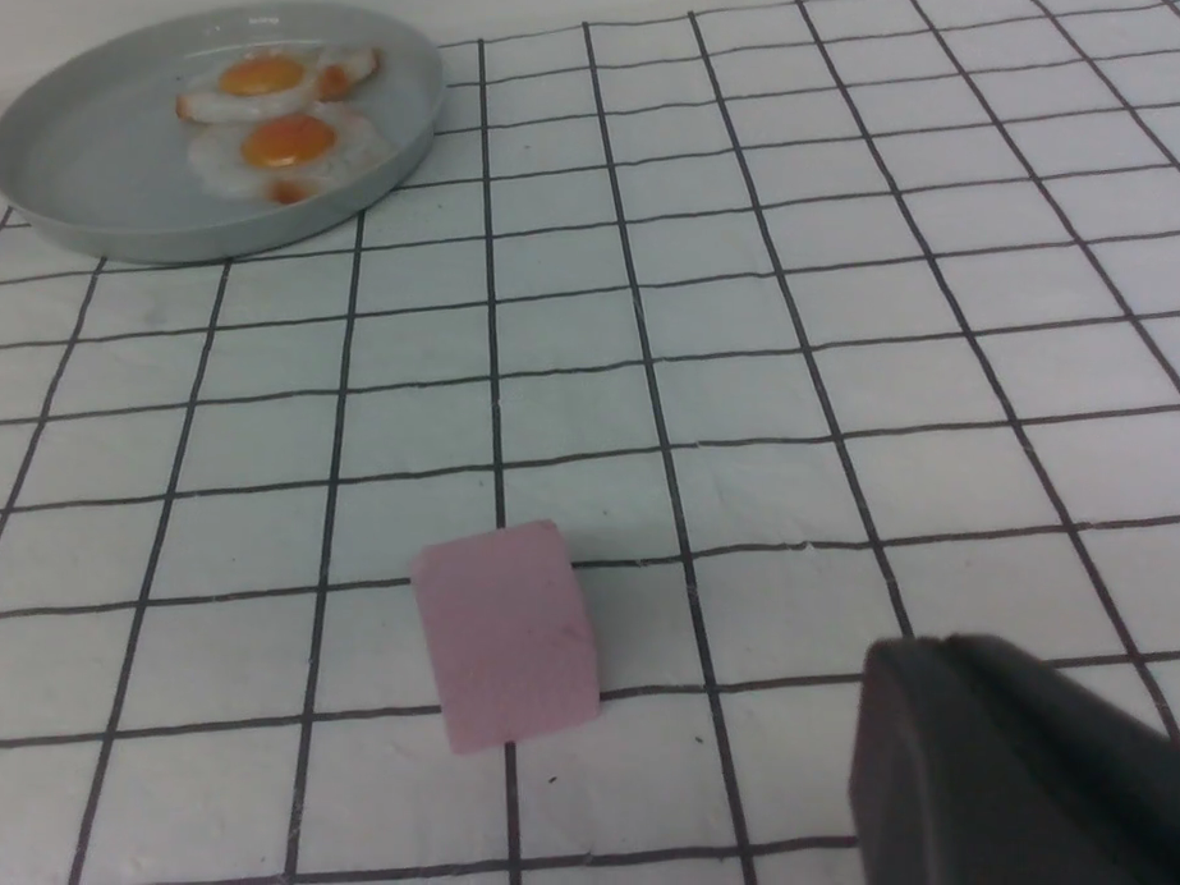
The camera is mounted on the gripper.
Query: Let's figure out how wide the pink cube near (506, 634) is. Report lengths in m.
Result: 0.035 m
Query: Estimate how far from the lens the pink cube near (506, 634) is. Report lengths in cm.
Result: 24.5 cm
